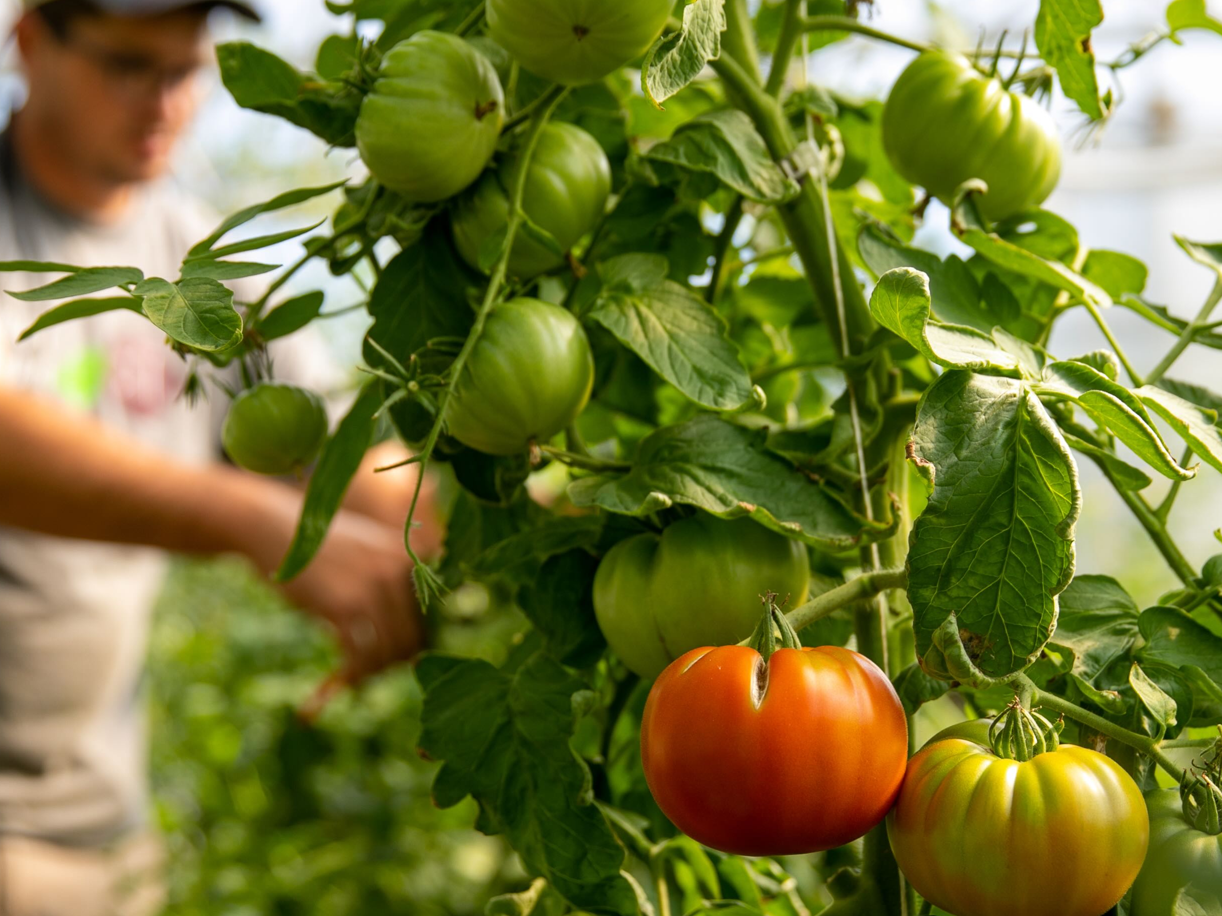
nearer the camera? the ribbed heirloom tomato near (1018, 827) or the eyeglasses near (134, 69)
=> the ribbed heirloom tomato
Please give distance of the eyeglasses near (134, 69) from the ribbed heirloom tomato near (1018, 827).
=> 136 centimetres
